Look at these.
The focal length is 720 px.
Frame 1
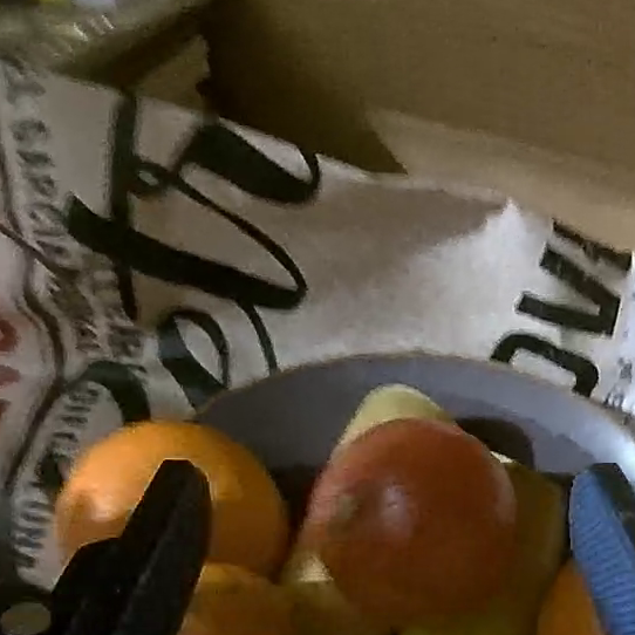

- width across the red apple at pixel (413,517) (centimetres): 5
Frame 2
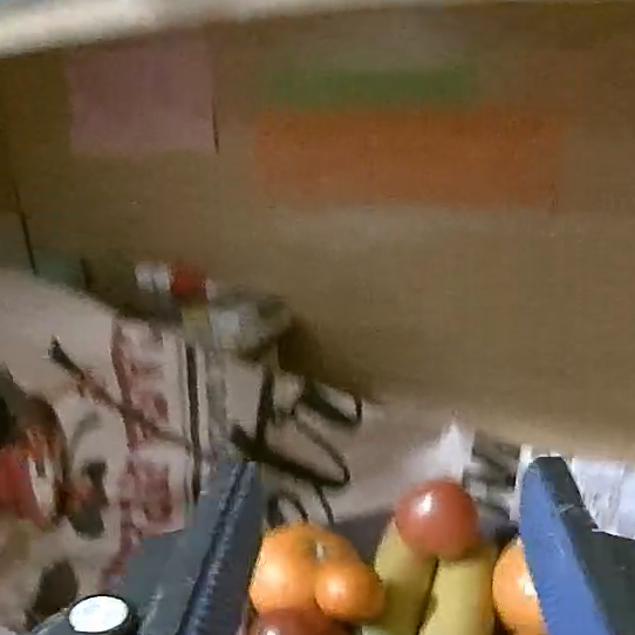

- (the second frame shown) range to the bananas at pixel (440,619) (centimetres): 34
